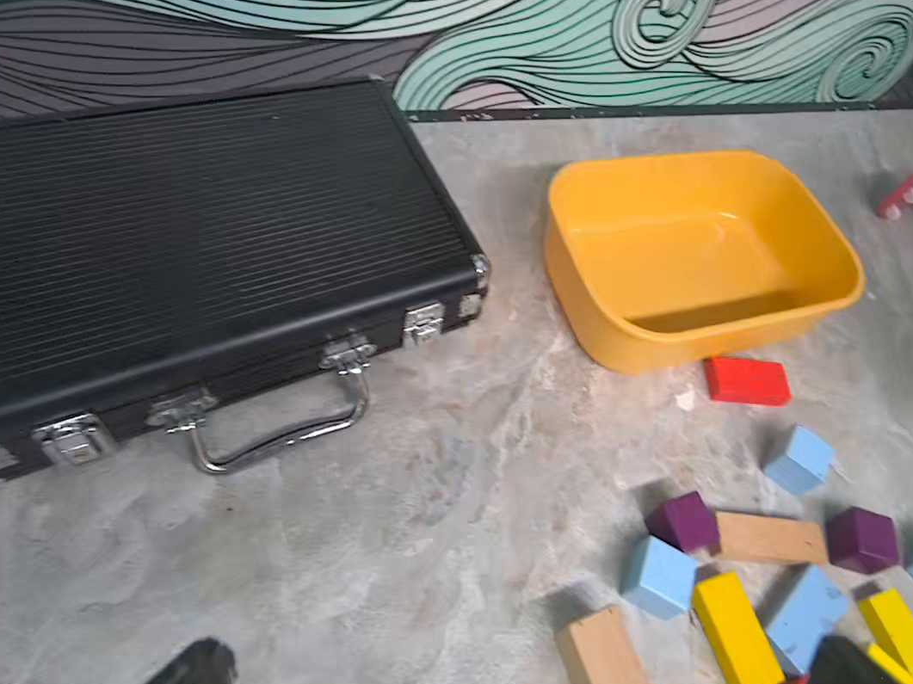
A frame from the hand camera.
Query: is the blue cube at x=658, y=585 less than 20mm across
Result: No.
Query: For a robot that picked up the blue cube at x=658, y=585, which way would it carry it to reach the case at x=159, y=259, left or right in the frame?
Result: Left.
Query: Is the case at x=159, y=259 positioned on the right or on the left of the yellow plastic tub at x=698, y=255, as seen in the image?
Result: Left.
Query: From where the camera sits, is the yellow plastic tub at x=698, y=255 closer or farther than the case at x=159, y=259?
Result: Farther.
